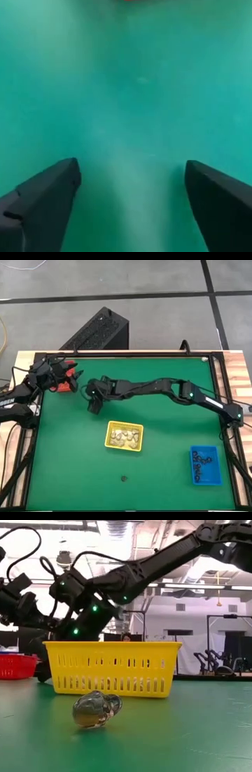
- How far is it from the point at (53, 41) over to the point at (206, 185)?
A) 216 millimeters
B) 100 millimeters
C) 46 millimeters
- B)
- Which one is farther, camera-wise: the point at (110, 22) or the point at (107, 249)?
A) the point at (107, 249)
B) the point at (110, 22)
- B)
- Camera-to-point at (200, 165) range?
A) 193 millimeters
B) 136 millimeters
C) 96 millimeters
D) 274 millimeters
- C)
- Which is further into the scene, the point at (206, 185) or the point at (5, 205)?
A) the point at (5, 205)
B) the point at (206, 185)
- B)
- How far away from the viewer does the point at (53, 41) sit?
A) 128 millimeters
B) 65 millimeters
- A)
